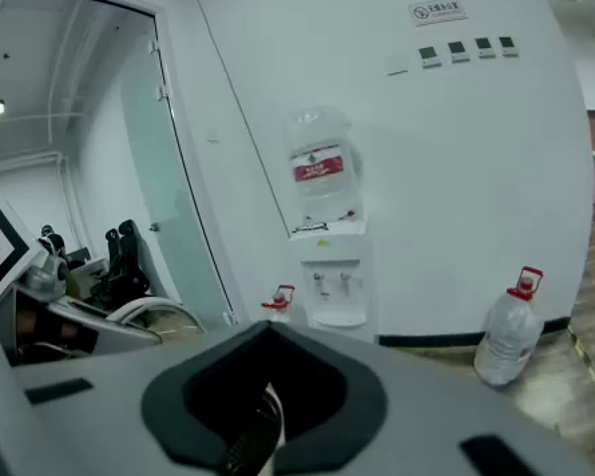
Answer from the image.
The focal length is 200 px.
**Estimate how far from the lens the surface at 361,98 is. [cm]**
Somewhere near 73.4cm.

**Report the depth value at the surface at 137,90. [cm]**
90.9cm, roughly.

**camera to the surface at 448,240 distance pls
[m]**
It's roughly 0.788m from the lens.

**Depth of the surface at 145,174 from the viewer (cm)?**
Somewhere near 115.9cm.

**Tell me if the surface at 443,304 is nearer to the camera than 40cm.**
no

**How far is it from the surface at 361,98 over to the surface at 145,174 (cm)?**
My estimate is 142.6cm.

